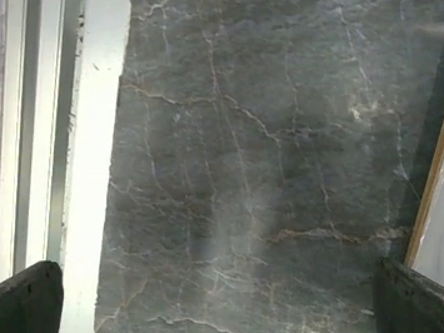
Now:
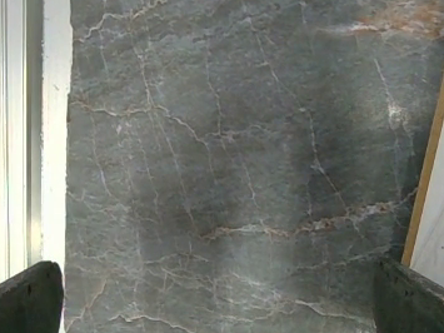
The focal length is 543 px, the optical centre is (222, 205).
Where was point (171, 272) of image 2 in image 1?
[224, 274]
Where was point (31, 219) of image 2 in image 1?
[52, 207]
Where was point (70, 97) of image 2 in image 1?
[122, 79]
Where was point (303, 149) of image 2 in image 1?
[386, 153]
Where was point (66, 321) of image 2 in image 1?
[97, 320]
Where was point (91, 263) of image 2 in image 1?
[132, 260]
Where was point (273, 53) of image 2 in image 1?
[363, 48]
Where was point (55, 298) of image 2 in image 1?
on the gripper
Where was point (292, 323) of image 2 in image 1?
out of view
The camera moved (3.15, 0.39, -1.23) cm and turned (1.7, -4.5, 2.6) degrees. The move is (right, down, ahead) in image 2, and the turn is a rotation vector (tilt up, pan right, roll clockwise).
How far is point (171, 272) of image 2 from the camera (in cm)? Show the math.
Match in image 1: (224, 274)
Lens distortion: small
Corrected for the turn = (224, 274) rotated by (-1.7, 4.5, -2.6) degrees = (270, 290)
Parallax in x = 270 − 171 = 99 px
Pixels from centre = 270 − 222 = 48 px
Depth = (focal length × move right − pixels from centre × move ahead) ÷ parallax = (543 × 3.15 − 48 × (-1.23)) ÷ 99 = (1710.45 − (-59.04)) ÷ 99 = 1769.49 ÷ 99 = 17.9 cm
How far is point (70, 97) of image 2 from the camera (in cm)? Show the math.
Match in image 1: (122, 79)
Lens distortion: small
Corrected for the turn = (122, 79) rotated by (-1.7, 4.5, -2.6) degrees = (161, 101)
Parallax in x = 161 − 70 = 91 px
Pixels from centre = 161 − 222 = -61 px
Depth = (focal length × move right − pixels from centre × move ahead) ÷ parallax = (543 × 3.15 − (-61) × (-1.23)) ÷ 91 = (1710.45 − 75.03) ÷ 91 = 1635.42 ÷ 91 = 18.0 cm
